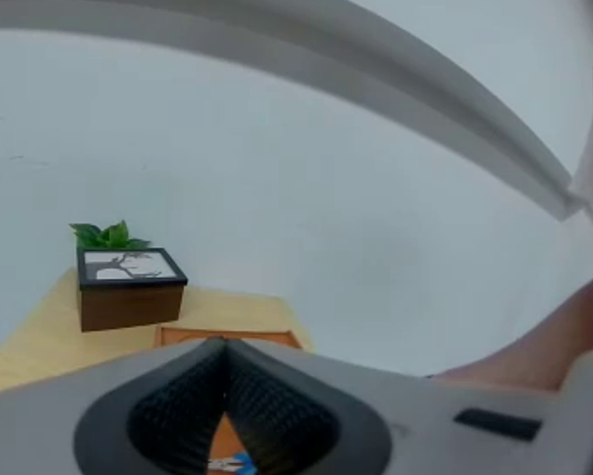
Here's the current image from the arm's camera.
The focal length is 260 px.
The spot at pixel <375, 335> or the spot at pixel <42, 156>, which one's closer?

The spot at pixel <42, 156>.

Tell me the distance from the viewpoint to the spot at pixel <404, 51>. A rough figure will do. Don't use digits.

Six hundred eight millimetres.

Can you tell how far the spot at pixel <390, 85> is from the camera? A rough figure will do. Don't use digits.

Seven hundred thirteen millimetres.

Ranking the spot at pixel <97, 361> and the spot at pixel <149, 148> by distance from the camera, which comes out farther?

The spot at pixel <149, 148>.

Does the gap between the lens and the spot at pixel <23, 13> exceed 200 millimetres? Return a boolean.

True

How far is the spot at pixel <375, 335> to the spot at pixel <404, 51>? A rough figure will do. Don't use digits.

Nine hundred forty-one millimetres.

